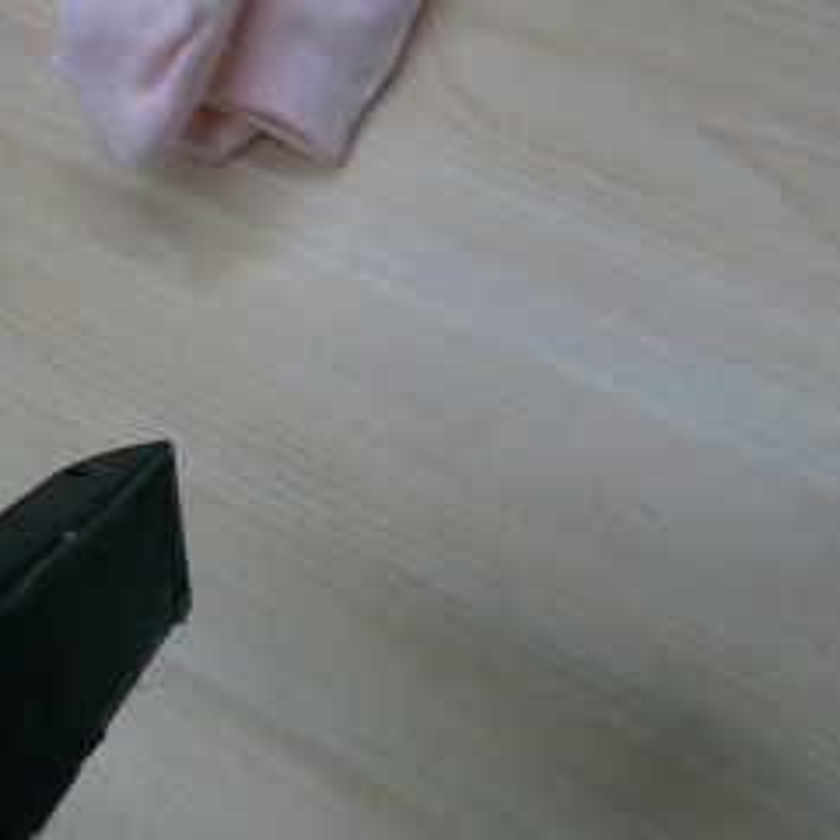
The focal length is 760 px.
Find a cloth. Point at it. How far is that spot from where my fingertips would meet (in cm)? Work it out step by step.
Where the fingertips would meet: at (545, 463), depth ~ 11.2 cm
Cloth: at (201, 75), depth ~ 15.2 cm
Ahead = object depth - fingertip depth = 15.2 - 11.2 = 4.0 cm
Right of the fingertips ~ -6.6 cm
Down from the fingertips ~ -7.6 cm
Distance = sqrt(ahead**2 + right**2 + down**2) = sqrt(4.0**2 + (-6.6)**2 + (-7.6)**2) = 10.8 cm
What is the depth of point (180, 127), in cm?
15.6
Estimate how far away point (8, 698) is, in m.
0.059
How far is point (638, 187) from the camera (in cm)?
16.7
